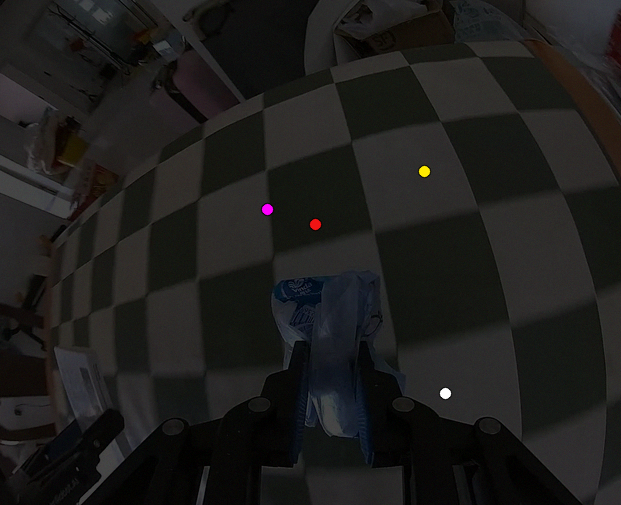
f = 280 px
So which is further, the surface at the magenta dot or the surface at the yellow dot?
From the camera's viewpoint, the farther of the surface at the magenta dot and the surface at the yellow dot is the surface at the magenta dot.
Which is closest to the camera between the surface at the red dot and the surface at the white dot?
Between the surface at the red dot and the surface at the white dot, the one closer to the camera is the surface at the white dot.
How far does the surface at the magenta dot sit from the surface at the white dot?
The Euclidean distance from the surface at the white dot to the surface at the magenta dot measures 0.180 m.
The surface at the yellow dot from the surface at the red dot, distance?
The straight-line distance between the surface at the yellow dot and the surface at the red dot is 0.086 m.
